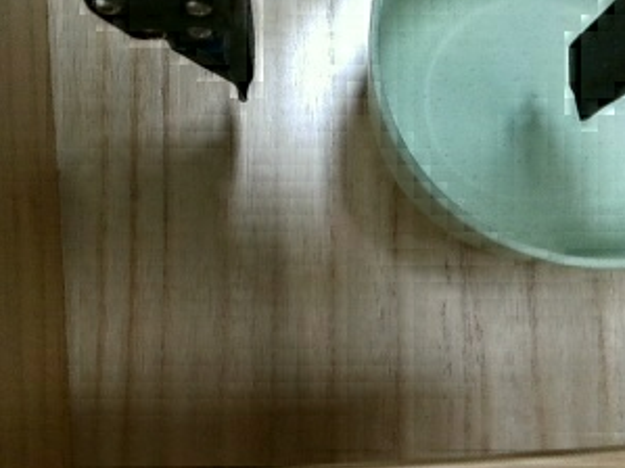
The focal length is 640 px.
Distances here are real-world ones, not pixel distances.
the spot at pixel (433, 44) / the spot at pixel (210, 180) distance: 9 centimeters
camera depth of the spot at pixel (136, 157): 21 centimeters
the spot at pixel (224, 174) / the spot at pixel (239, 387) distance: 7 centimeters
